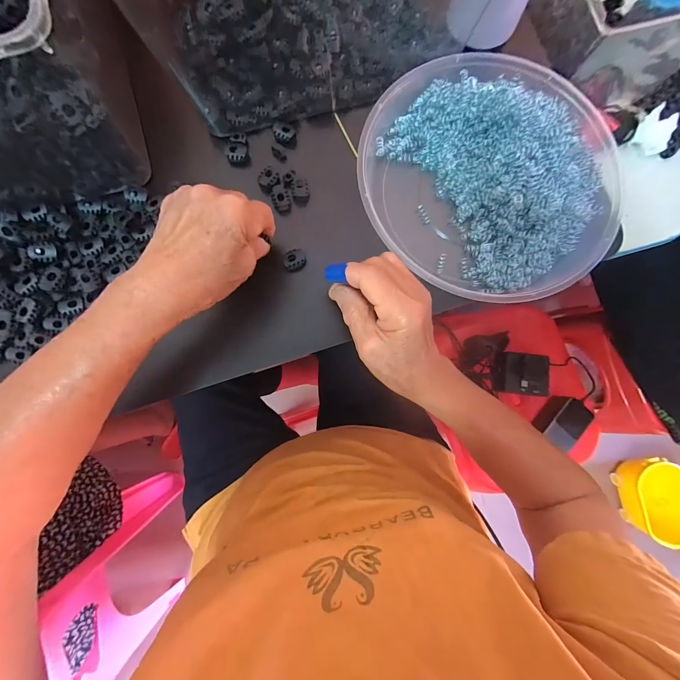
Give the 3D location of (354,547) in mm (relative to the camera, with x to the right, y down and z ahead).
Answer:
(10, 153, 227)

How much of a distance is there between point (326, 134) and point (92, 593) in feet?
3.052

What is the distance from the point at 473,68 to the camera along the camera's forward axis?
289 mm

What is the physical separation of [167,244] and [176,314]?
0.044 metres

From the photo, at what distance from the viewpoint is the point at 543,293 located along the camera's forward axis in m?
0.255

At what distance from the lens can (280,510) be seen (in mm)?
272

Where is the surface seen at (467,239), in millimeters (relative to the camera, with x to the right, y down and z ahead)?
(124, -98, 301)

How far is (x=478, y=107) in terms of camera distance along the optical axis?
0.296 m

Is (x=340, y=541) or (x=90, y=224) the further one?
(x=90, y=224)

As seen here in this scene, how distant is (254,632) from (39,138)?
424 mm

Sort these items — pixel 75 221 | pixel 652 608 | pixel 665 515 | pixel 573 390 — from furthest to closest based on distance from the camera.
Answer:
pixel 665 515
pixel 573 390
pixel 75 221
pixel 652 608

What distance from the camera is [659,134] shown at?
0.416m

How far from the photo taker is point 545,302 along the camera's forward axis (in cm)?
105.0

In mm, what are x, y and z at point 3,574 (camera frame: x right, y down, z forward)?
(-187, 130, 171)

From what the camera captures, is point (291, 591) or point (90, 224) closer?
point (291, 591)

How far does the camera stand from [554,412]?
0.521 meters

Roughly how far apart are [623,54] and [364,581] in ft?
2.350

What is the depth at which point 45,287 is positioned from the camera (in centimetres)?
26.8

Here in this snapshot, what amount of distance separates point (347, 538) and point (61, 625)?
0.646 m

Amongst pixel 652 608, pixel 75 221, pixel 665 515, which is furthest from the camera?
pixel 665 515

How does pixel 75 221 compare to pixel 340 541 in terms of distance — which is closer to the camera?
pixel 340 541

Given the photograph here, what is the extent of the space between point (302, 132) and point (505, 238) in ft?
0.763

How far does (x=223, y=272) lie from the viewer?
8.11 inches
